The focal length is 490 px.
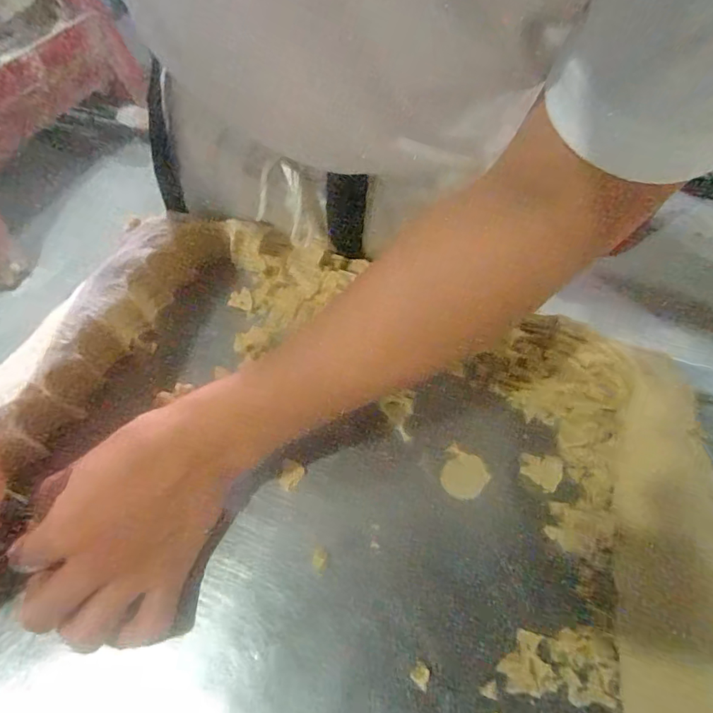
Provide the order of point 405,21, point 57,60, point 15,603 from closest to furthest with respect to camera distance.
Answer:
point 405,21
point 15,603
point 57,60

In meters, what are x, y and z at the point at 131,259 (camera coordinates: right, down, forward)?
(-0.181, -0.078, 0.397)

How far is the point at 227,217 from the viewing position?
16.87 inches

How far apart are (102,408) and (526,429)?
0.317 metres

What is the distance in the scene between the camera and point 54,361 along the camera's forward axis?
348mm

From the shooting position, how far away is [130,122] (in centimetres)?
177.6

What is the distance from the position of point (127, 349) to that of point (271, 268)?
0.136m

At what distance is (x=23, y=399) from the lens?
330 mm

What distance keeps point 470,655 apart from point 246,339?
26.7cm

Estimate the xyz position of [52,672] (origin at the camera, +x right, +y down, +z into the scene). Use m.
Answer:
(-0.170, 0.177, 0.277)

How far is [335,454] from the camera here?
1.123 feet

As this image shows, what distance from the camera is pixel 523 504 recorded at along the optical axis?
12.97 inches

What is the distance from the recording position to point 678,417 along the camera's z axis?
34.0 centimetres

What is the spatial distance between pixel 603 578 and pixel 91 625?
0.289 m

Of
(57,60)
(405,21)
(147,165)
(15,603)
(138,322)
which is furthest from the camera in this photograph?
(147,165)

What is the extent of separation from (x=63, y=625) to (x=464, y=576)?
226 millimetres

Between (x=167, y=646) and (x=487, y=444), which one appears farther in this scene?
(x=487, y=444)

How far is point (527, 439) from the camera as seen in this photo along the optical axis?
35.3cm

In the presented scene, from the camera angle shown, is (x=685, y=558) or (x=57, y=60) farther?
(x=57, y=60)

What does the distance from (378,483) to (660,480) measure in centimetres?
18.1

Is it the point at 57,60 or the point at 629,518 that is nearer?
the point at 629,518

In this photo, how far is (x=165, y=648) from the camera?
28.4cm

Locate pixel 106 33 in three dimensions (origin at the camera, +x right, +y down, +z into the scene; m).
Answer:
(-0.765, -0.988, 1.509)
